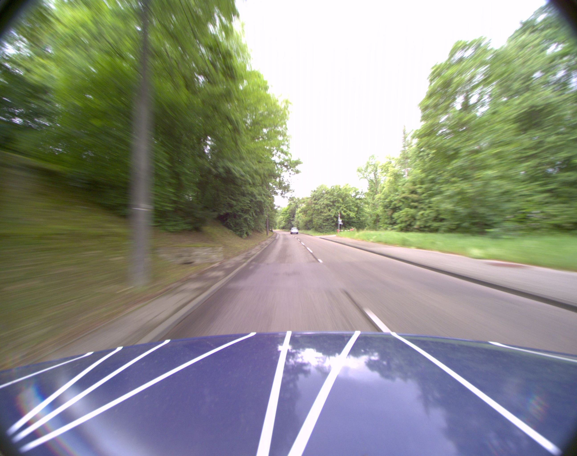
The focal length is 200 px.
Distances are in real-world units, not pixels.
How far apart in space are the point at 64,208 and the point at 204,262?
4.55 meters

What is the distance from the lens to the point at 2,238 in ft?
12.9

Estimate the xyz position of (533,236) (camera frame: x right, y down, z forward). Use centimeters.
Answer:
(1641, 41, 1366)

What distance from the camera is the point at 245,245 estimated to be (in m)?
16.0

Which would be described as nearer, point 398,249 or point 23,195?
point 23,195

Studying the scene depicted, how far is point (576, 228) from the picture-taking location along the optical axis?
12425 mm

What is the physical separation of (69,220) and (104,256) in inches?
69.4

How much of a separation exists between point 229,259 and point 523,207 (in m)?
20.4

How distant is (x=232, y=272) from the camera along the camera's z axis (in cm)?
759

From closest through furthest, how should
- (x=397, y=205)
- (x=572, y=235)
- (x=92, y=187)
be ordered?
(x=92, y=187)
(x=572, y=235)
(x=397, y=205)

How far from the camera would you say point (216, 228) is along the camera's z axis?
16060 millimetres

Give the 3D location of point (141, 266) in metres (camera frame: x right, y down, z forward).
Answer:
(-3.29, 0.80, 4.49)

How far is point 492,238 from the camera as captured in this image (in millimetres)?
11608

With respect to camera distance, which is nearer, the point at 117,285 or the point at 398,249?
the point at 117,285

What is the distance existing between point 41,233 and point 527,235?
23845mm

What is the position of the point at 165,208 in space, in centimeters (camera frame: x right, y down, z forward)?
(-503, -88, 823)

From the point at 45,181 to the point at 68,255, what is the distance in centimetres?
463

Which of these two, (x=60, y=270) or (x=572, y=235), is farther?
(x=572, y=235)

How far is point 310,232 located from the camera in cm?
4514

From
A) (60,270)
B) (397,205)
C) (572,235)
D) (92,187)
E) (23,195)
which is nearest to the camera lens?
(60,270)

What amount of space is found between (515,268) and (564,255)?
211cm

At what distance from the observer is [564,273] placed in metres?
5.80

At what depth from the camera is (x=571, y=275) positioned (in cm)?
563
